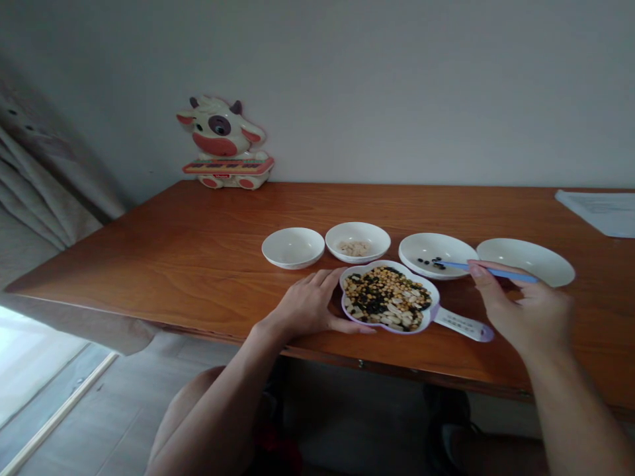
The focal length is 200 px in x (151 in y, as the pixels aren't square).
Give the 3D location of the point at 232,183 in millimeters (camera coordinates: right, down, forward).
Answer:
(-286, -242, 680)

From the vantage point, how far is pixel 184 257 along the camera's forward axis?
451 millimetres

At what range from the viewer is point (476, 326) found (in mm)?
266

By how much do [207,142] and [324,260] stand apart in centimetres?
57.1

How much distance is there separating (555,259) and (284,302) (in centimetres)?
42.5

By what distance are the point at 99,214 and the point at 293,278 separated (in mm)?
644

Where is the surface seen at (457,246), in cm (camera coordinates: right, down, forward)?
(24.5, 2.0, 36.7)

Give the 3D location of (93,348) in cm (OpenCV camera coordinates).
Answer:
(-97.9, 63.6, 86.3)

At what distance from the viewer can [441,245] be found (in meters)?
0.38

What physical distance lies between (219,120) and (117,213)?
484 millimetres

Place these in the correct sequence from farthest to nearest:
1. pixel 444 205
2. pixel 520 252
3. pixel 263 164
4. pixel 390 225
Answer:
pixel 263 164
pixel 444 205
pixel 390 225
pixel 520 252

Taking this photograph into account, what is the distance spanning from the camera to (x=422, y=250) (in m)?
0.39

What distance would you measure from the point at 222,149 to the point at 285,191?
0.789 feet

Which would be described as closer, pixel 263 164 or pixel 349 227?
pixel 349 227

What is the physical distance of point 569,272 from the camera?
0.31 metres

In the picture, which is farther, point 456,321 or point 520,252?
point 520,252

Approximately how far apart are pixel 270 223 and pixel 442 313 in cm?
42.5

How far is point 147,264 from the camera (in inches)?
17.45

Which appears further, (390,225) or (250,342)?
(390,225)

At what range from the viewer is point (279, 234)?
0.41 meters

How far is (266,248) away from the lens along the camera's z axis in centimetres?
41.0

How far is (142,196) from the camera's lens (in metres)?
0.74

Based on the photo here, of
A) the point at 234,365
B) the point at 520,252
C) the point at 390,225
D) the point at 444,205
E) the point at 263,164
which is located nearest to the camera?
the point at 234,365
